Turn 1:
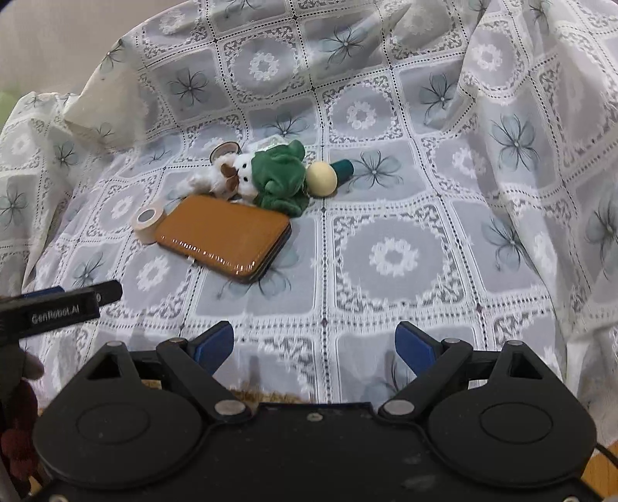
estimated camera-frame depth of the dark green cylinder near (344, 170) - 31.1 cm
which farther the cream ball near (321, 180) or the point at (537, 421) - The cream ball near (321, 180)
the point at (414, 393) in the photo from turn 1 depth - 6.1 cm
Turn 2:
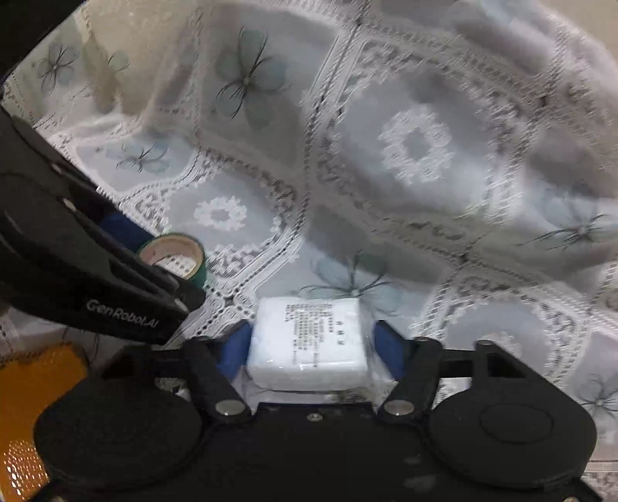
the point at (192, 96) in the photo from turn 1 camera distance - 37.4 cm
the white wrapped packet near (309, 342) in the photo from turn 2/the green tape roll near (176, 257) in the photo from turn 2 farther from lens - The green tape roll
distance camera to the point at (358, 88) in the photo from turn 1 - 37.6 cm
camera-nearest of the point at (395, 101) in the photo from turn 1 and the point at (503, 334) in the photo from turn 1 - The point at (503, 334) in the photo from turn 1
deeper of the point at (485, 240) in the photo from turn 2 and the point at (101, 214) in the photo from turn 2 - The point at (485, 240) in the photo from turn 2
